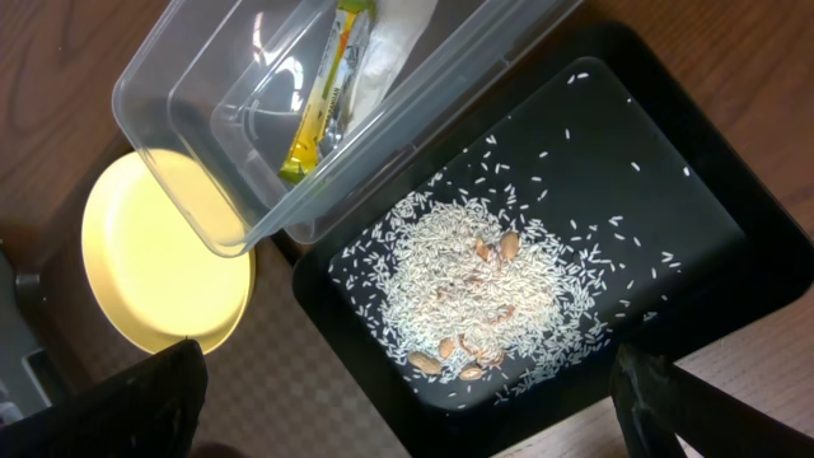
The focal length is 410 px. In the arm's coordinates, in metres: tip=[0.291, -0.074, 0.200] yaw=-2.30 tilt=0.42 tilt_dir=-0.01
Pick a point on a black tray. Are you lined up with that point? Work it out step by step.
Black tray: pixel (742, 246)
Where the gripper would land: (487, 244)
Gap right in the image ≈ 0.153 m
Gap up in the image ≈ 0.008 m
Image right, in the arm's axes = (cos(yaw), sin(yaw)) = (cos(-2.30), sin(-2.30)) = (-0.666, -0.746)
Image up, in the arm's axes = (-sin(yaw), cos(yaw)) = (0.746, -0.666)
Move = gap right * image right + gap up * image up = 0.153 * (-0.666, -0.746) + 0.008 * (0.746, -0.666) = (-0.096, -0.119) m
Target = tip + move = (0.291, -0.074) + (-0.096, -0.119) = (0.195, -0.193) m
Distance to move = sqrt((-0.096)^2 + (-0.119)^2) = 0.153 m
Lined up (within 0.02 m)? 0.153 >= 0.02, so no
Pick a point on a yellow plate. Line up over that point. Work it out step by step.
Yellow plate: pixel (171, 290)
Where the gripper would land: (487, 244)
Gap right in the image ≈ -0.287 m
Gap up in the image ≈ -0.058 m
Image right, in the arm's axes = (cos(yaw), sin(yaw)) = (cos(-2.30), sin(-2.30)) = (-0.666, -0.746)
Image up, in the arm's axes = (-sin(yaw), cos(yaw)) = (0.746, -0.666)
Move = gap right * image right + gap up * image up = -0.287 * (-0.666, -0.746) + (-0.058) * (0.746, -0.666) = (0.148, 0.253) m
Target = tip + move = (0.291, -0.074) + (0.148, 0.253) = (0.439, 0.179) m
Distance to move = sqrt(0.148^2 + 0.253^2) = 0.293 m
Lined up before moving (within 0.02 m)? 0.293 >= 0.02, so no
